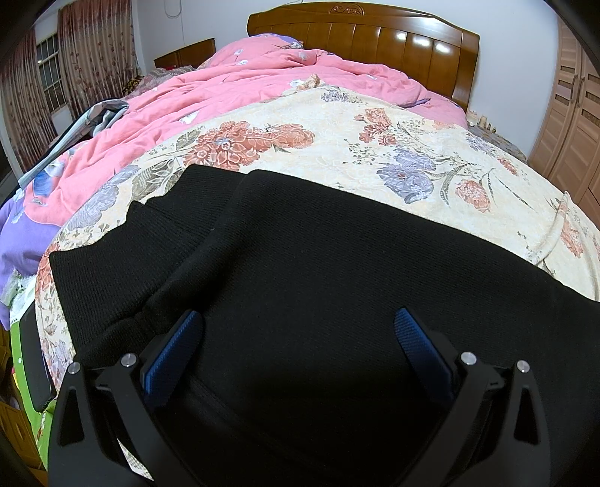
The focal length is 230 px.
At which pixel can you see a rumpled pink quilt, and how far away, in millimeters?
(262, 82), 594 millimeters

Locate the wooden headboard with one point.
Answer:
(375, 33)

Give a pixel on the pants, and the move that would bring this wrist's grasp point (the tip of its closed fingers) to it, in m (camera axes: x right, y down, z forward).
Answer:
(300, 262), offset (0.001, -0.027, -0.018)

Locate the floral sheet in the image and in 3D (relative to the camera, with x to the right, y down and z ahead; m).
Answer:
[337,142], at (0.047, -0.127, 0.260)

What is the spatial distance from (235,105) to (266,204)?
0.482m

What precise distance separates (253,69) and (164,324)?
1.086m

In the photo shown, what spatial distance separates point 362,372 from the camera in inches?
3.39

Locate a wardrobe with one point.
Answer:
[573, 124]

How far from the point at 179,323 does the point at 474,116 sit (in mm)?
1809

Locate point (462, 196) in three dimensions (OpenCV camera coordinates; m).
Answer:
(0.165, -0.051, 0.187)

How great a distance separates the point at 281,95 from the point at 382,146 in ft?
1.266

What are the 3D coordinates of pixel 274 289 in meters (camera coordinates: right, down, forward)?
(-0.012, 0.020, 0.107)

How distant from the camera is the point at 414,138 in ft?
0.898

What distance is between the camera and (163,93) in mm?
650

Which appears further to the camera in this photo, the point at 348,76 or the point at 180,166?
the point at 348,76

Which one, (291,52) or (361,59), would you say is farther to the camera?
(361,59)

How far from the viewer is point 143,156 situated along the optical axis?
7.90 inches

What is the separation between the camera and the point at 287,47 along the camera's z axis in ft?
3.534

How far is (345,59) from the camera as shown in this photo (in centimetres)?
117.4

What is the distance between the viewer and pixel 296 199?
12.8 centimetres

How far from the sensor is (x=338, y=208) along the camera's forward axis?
12.4 centimetres

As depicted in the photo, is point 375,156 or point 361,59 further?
point 361,59
